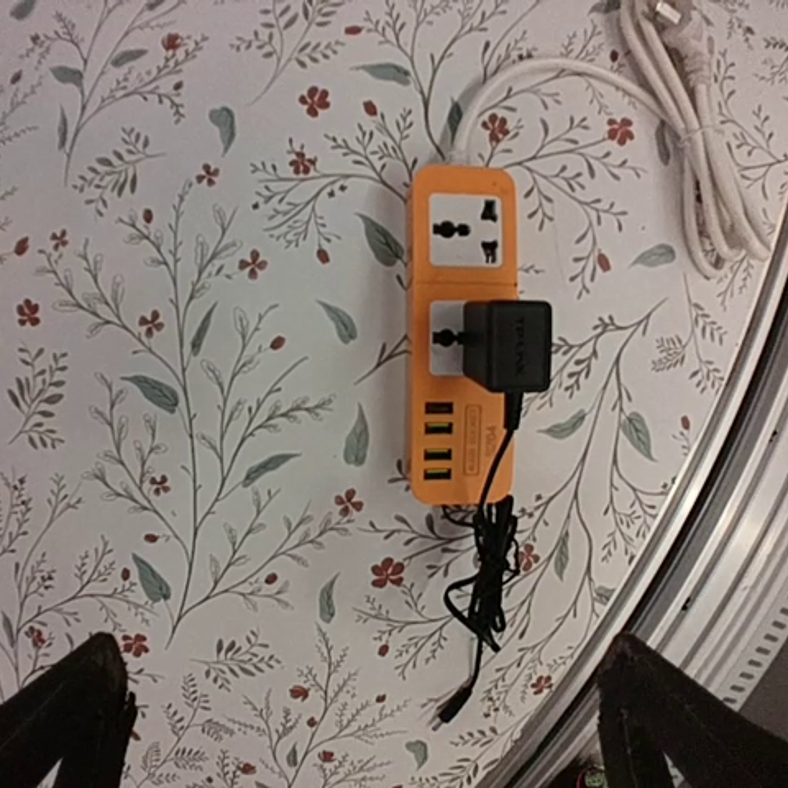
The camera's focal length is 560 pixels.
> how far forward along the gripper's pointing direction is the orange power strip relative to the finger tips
around 194 mm
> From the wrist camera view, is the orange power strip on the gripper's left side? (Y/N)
N
